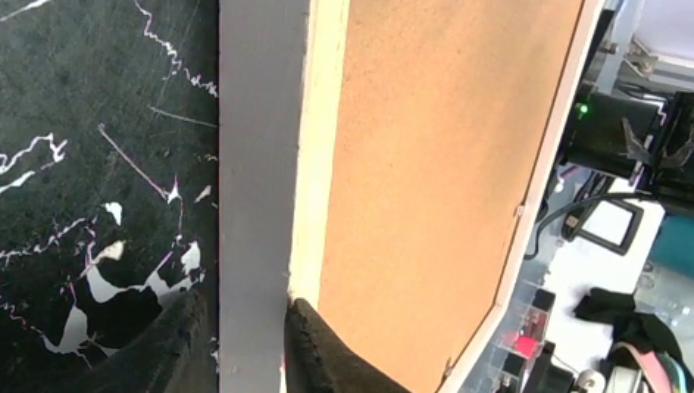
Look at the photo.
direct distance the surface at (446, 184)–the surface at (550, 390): 103 centimeters
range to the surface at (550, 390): 118 centimeters
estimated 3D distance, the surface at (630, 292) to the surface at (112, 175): 252 centimeters
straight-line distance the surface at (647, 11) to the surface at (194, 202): 81 centimeters
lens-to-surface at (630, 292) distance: 239 centimeters
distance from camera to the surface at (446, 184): 27 centimeters
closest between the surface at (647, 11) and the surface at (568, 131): The surface at (568, 131)
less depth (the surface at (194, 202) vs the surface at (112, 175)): The surface at (112, 175)
